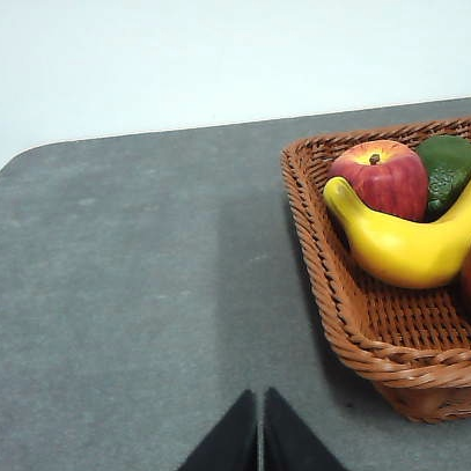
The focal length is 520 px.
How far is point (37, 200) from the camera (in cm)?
54.3
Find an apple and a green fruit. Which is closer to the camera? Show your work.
Apple: at (387, 174), depth ≈ 33.6 cm
Green fruit: at (449, 156), depth ≈ 38.2 cm
Depths: 33.6 < 38.2
Closer: apple
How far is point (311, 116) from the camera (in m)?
0.702
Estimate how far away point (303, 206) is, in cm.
33.3
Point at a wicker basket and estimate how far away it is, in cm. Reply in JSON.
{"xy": [439, 367], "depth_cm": 20.5}
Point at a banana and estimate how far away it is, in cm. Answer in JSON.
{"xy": [412, 255], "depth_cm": 29.8}
